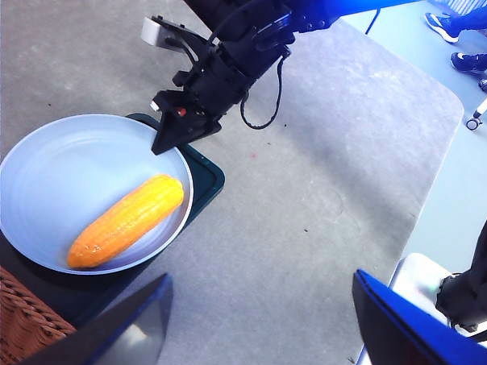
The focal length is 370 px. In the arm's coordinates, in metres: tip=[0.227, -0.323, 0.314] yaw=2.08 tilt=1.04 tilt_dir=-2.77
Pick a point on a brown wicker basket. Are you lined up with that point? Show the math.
Brown wicker basket: at (20, 321)
Spot straight below the gripper: below the image
Offset right in the image: about -0.153 m
Offset up in the image: about 0.052 m
Image right, in the arm's axes = (cos(yaw), sin(yaw)) = (cos(2.08), sin(2.08)) = (-0.487, 0.873)
Image up, in the arm's axes = (-sin(yaw), cos(yaw)) = (-0.873, -0.487)
Move = offset right * image right + offset up * image up = -0.153 * (-0.487, 0.873) + 0.052 * (-0.873, -0.487) = (0.029, -0.159) m
Target = tip + move = (0.227, -0.323) + (0.029, -0.159) = (0.256, -0.482) m
Distance to move = sqrt(0.029^2 + (-0.159)^2) = 0.162 m
Lined up (within 0.02 m)? 0.162 >= 0.02, so no
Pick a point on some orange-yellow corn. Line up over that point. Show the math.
Orange-yellow corn: at (130, 220)
Spot straight below the gripper: below the image
Offset right in the image: about -0.091 m
Offset up in the image: about 0.168 m
Image right, in the arm's axes = (cos(yaw), sin(yaw)) = (cos(2.08), sin(2.08)) = (-0.487, 0.873)
Image up, in the arm's axes = (-sin(yaw), cos(yaw)) = (-0.873, -0.487)
Move = offset right * image right + offset up * image up = -0.091 * (-0.487, 0.873) + 0.168 * (-0.873, -0.487) = (-0.102, -0.161) m
Target = tip + move = (0.227, -0.323) + (-0.102, -0.161) = (0.125, -0.484) m
Distance to move = sqrt((-0.102)^2 + (-0.161)^2) = 0.191 m
Lined up before moving (within 0.02 m)? 0.191 >= 0.02, so no
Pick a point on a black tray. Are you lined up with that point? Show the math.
Black tray: at (206, 172)
Spot straight below the gripper: below the image
Offset right in the image: about -0.019 m
Offset up in the image: about 0.278 m
Image right, in the arm's axes = (cos(yaw), sin(yaw)) = (cos(2.08), sin(2.08)) = (-0.487, 0.873)
Image up, in the arm's axes = (-sin(yaw), cos(yaw)) = (-0.873, -0.487)
Move = offset right * image right + offset up * image up = -0.019 * (-0.487, 0.873) + 0.278 * (-0.873, -0.487) = (-0.233, -0.152) m
Target = tip + move = (0.227, -0.323) + (-0.233, -0.152) = (-0.006, -0.475) m
Distance to move = sqrt((-0.233)^2 + (-0.152)^2) = 0.278 m
Lined up (within 0.02 m)? 0.278 >= 0.02, so no
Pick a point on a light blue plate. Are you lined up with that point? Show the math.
Light blue plate: at (56, 160)
Spot straight below the gripper: below the image
Offset right in the image: about -0.196 m
Offset up in the image: about 0.255 m
Image right, in the arm's axes = (cos(yaw), sin(yaw)) = (cos(2.08), sin(2.08)) = (-0.487, 0.873)
Image up, in the arm's axes = (-sin(yaw), cos(yaw)) = (-0.873, -0.487)
Move = offset right * image right + offset up * image up = -0.196 * (-0.487, 0.873) + 0.255 * (-0.873, -0.487) = (-0.127, -0.295) m
Target = tip + move = (0.227, -0.323) + (-0.127, -0.295) = (0.100, -0.618) m
Distance to move = sqrt((-0.127)^2 + (-0.295)^2) = 0.321 m
Lined up (within 0.02 m)? 0.321 >= 0.02, so no
